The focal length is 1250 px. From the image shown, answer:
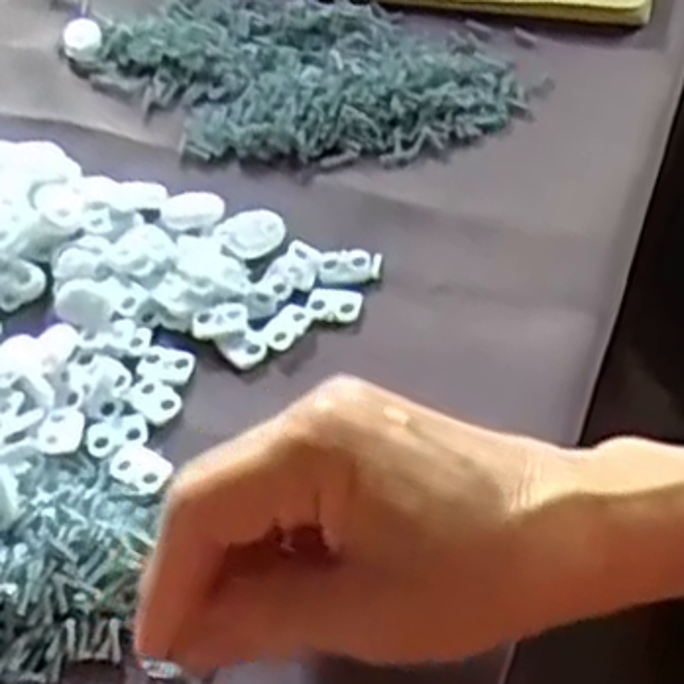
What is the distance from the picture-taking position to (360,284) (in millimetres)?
432

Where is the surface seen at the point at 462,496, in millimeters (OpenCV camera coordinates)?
(28, 36, 291)

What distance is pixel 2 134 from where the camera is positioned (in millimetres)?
513

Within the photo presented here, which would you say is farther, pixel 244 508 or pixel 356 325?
pixel 356 325

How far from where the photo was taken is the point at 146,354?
1.386 ft

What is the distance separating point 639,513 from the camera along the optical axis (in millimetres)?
296

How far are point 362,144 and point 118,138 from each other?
0.324ft

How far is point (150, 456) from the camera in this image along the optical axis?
0.392 metres

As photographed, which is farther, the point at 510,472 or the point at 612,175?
the point at 612,175

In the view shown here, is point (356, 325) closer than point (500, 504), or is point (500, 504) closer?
point (500, 504)

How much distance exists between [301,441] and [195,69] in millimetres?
268

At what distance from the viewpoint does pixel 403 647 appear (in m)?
0.298

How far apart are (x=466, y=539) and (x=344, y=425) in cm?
3.9

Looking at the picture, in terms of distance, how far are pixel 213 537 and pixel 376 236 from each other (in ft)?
0.554

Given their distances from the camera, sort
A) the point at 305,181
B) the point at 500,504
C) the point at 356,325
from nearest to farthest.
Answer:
1. the point at 500,504
2. the point at 356,325
3. the point at 305,181

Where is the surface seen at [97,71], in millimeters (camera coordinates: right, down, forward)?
(-102, -114, 533)

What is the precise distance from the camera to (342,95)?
48.5 centimetres

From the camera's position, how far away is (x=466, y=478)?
29.4cm

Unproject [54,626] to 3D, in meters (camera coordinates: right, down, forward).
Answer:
(-0.079, 0.078, 0.357)

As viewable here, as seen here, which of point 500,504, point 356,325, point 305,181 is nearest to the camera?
point 500,504

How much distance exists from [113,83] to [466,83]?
0.149 m

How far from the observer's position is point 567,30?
51.2cm

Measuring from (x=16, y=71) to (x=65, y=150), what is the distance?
2.86 inches
